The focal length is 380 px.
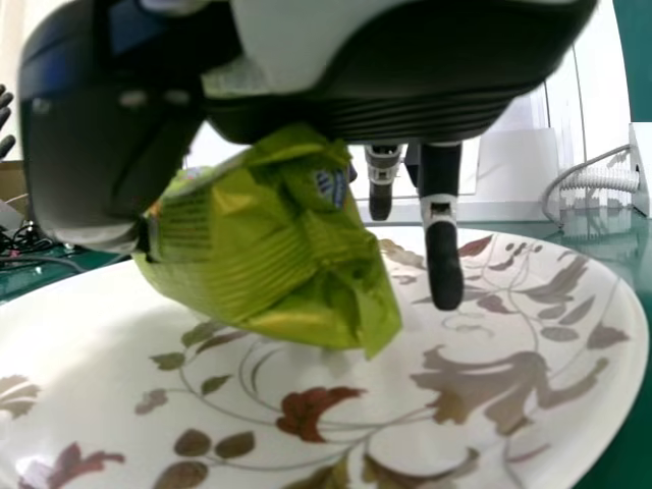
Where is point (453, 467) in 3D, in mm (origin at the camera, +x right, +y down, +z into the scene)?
(20, 42, 64)

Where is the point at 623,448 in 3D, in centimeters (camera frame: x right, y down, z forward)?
(6.3, 4.7, 6.7)

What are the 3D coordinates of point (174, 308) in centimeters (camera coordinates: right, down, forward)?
(-8.8, 3.2, 18.1)

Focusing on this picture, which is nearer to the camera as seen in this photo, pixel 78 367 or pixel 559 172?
pixel 78 367

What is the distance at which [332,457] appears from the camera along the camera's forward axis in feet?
0.236

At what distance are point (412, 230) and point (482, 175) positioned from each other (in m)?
0.168

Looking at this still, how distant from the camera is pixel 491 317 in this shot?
0.135m

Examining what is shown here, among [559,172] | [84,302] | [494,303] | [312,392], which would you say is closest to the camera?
[312,392]

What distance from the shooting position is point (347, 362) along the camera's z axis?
0.374 ft

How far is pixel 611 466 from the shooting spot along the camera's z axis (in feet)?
0.207

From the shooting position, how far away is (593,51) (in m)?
0.367

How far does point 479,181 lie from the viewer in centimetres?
40.2

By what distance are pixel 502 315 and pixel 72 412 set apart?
0.484 feet

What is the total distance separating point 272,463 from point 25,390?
98 mm

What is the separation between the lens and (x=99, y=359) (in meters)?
0.124

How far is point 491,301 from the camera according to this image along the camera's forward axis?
151 mm

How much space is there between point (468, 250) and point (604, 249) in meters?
0.100

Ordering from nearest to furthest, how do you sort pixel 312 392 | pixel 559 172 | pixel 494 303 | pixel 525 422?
pixel 525 422 < pixel 312 392 < pixel 494 303 < pixel 559 172

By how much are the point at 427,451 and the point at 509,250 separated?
15.9 centimetres

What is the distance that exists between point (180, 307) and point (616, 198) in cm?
45.5

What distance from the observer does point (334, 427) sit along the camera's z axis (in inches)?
3.25

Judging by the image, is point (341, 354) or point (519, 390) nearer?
point (519, 390)

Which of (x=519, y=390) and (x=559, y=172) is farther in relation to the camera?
(x=559, y=172)
